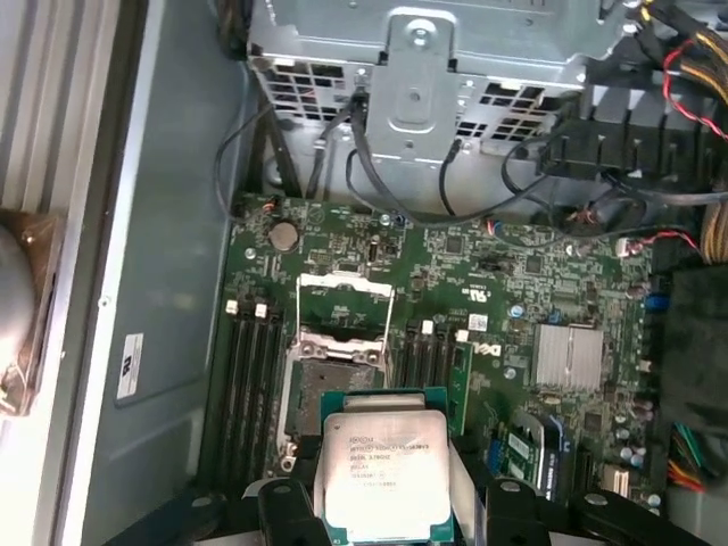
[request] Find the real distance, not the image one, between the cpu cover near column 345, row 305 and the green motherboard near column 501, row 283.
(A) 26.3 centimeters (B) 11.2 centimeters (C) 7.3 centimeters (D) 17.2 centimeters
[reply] (B)
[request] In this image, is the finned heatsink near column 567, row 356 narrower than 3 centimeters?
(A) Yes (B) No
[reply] (B)
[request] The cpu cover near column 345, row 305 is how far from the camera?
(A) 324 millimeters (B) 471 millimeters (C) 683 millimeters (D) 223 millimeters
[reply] (A)
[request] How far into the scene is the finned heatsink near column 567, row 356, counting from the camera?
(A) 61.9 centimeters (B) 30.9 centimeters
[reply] (B)
